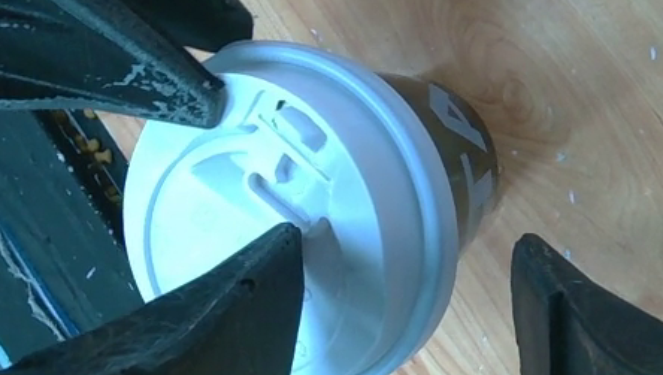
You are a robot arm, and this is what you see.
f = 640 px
Relative to the camera, pixel (577, 314) sits at a depth of 0.088 meters.
In camera coordinates, pixel (99, 66) has a depth of 0.135 meters.
Pixel (393, 102) sits 0.141 meters from the camera.
